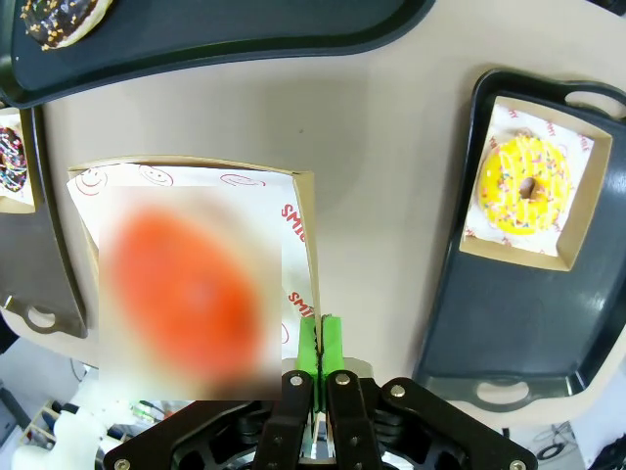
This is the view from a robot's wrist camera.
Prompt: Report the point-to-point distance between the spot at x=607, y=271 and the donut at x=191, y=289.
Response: Approx. 17.7 inches.

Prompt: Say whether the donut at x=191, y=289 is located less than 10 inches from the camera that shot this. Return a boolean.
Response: True

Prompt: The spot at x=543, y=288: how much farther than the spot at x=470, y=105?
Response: Approx. 2.5 inches.

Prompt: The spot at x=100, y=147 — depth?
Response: Approx. 13.9 inches.

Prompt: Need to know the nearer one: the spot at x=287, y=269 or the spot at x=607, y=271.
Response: The spot at x=287, y=269.

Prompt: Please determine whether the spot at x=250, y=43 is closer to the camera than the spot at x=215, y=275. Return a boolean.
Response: False

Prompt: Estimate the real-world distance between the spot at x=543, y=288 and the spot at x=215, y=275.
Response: Approx. 14.7 inches.

